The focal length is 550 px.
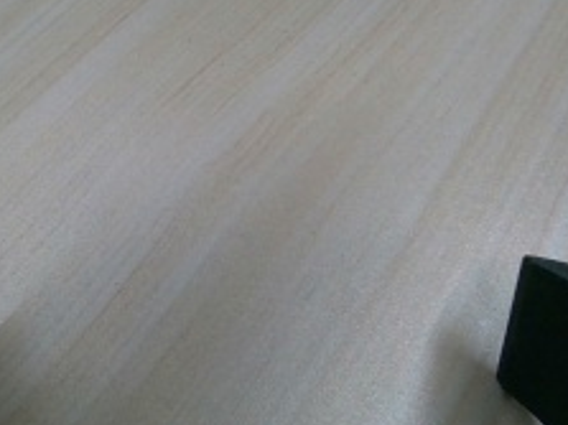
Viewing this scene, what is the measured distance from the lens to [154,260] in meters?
0.106

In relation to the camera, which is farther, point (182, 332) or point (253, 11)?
point (253, 11)

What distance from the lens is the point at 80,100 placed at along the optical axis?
0.121 meters

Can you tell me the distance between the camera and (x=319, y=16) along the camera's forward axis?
0.478 feet

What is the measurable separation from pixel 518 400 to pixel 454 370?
12mm

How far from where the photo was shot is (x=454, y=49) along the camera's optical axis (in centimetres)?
14.6

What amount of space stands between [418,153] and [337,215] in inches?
0.99

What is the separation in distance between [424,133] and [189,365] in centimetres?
7.4

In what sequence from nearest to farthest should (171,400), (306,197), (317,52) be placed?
(171,400) < (306,197) < (317,52)

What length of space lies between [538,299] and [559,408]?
15mm

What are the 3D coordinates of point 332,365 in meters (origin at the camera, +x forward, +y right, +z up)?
(0.102, 0.008, -0.028)

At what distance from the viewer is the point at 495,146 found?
13.3 cm

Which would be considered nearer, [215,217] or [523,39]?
[215,217]

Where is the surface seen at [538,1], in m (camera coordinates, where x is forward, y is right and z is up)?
(0.160, 0.065, 0.055)

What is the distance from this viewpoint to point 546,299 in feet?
0.280

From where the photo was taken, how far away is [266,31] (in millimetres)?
140

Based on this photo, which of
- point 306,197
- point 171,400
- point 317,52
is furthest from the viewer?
point 317,52

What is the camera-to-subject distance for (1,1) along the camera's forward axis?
13.2 centimetres

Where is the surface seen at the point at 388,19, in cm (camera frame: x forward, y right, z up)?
(14.9, 2.5, 4.9)

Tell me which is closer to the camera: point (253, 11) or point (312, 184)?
point (312, 184)

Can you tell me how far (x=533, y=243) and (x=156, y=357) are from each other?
7.9 cm

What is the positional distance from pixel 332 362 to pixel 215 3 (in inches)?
3.69

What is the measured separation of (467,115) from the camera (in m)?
0.137
